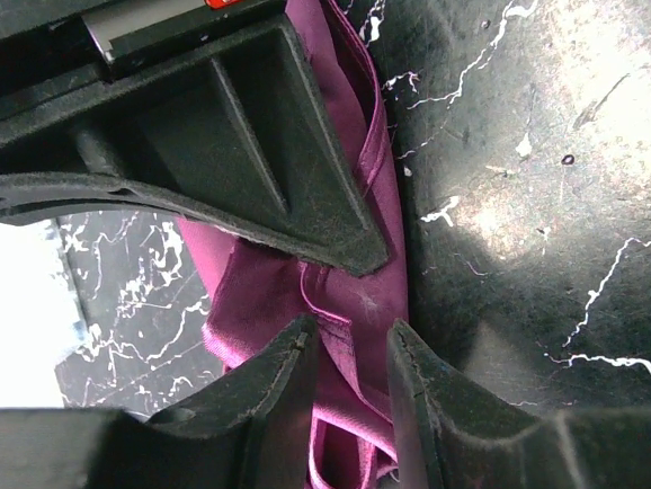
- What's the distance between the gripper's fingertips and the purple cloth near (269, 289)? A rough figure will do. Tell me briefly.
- The distance from the fingertips to the purple cloth near (269, 289) is 3 cm.
